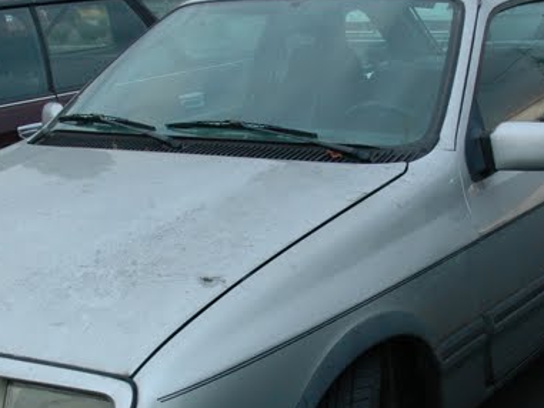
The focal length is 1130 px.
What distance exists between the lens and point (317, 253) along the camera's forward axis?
2898mm

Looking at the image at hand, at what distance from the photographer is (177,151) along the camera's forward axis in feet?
12.1

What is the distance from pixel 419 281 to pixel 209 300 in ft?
2.58

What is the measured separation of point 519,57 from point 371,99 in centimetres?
73

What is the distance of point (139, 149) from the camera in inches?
150

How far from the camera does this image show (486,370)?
3561 millimetres

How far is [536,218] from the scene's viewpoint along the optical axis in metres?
3.86

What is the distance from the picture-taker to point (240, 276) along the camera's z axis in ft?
8.95

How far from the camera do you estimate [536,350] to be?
3947 millimetres

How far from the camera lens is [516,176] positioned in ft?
12.4

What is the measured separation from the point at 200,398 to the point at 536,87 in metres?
2.23

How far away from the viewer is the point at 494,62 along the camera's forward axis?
13.0ft

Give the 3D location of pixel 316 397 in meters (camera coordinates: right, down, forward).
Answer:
(0.11, 0.46, 2.68)

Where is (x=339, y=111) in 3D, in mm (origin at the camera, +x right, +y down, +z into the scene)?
(217, -298, 3714)

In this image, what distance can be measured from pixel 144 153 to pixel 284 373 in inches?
52.2

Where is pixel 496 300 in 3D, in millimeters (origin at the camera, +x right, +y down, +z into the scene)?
(709, 307, 3586)
